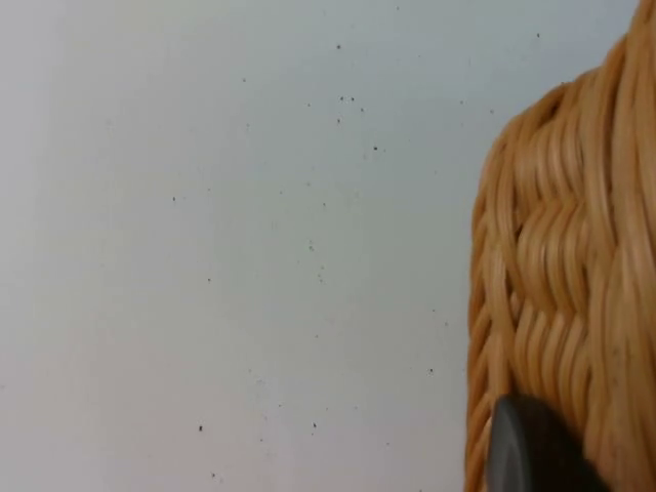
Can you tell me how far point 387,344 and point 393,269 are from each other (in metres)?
0.029

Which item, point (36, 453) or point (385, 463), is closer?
point (36, 453)

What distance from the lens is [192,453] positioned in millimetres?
202

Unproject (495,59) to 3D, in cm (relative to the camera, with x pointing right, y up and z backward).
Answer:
(7.2, 8.7, -27.9)

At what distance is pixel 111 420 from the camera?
7.62 inches

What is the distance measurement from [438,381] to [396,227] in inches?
2.42

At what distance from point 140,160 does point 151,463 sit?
0.318 feet

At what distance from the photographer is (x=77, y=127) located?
0.662ft

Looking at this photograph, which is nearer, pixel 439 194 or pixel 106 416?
pixel 106 416

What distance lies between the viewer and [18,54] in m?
0.198

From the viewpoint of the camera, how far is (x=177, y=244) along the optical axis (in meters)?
0.209

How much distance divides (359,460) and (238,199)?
0.333 ft

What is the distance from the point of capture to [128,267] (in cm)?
20.2

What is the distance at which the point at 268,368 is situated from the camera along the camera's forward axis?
0.707 ft

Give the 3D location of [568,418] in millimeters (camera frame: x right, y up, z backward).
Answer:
(36, -25, -97)

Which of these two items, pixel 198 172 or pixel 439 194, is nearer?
pixel 198 172

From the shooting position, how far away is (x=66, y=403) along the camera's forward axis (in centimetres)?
18.9

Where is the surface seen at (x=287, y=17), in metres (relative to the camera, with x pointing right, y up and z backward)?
(-0.017, 0.090, -0.239)

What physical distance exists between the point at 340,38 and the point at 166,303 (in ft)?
0.405

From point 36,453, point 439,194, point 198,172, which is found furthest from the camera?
point 439,194

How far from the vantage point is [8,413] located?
183 millimetres

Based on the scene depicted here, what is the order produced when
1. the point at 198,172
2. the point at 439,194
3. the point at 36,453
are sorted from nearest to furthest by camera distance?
the point at 36,453 → the point at 198,172 → the point at 439,194
